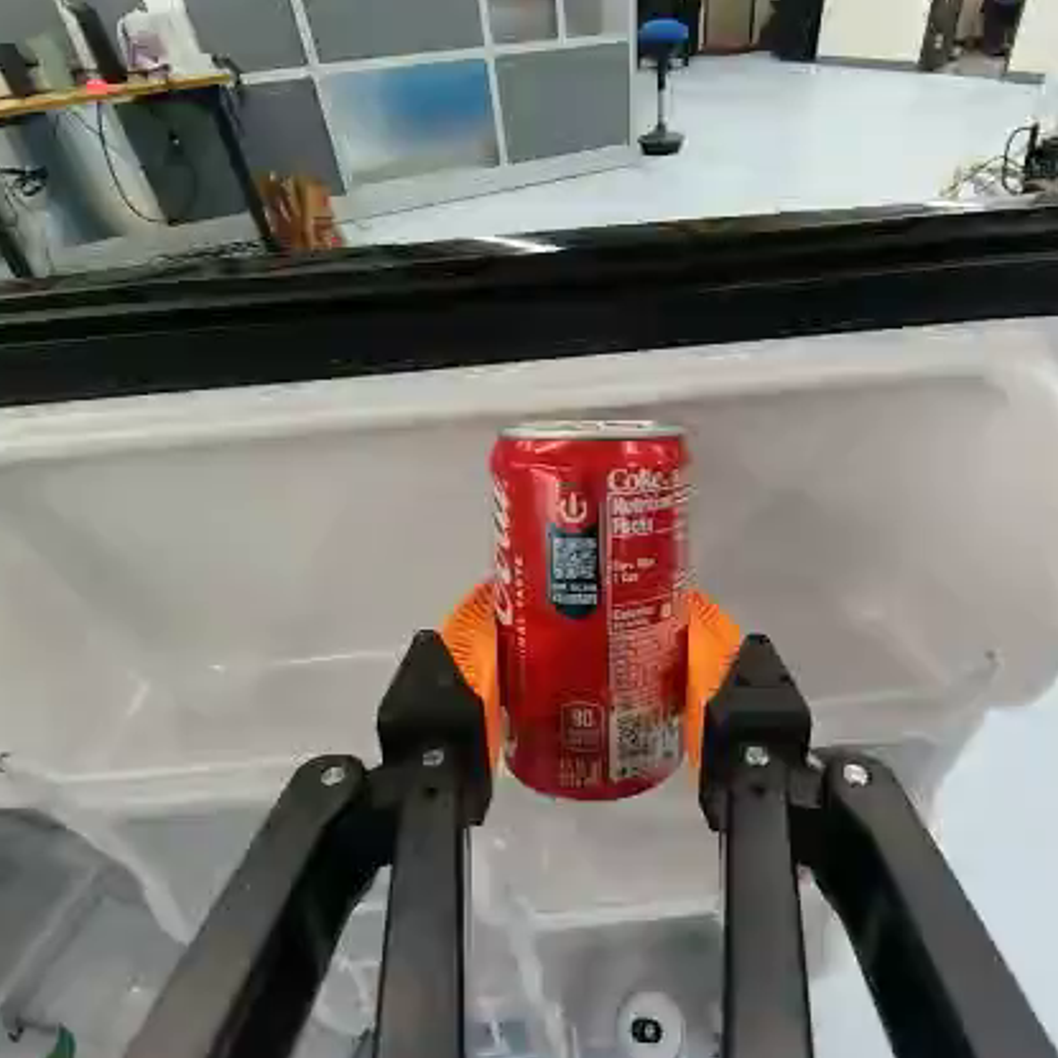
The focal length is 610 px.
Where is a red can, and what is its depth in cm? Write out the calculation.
Pixel: (590, 495)
Endpoints: (588, 421), (588, 799)
Span in the image = 799 − 421 = 378 px
Actual span ≈ 10.3 cm
Distance = focal length × actual span ÷ span in the image = 610 × 10.3 ÷ 378 = 16.6 cm
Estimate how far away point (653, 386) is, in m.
0.188
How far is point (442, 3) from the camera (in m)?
2.935
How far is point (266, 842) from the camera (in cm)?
10.9
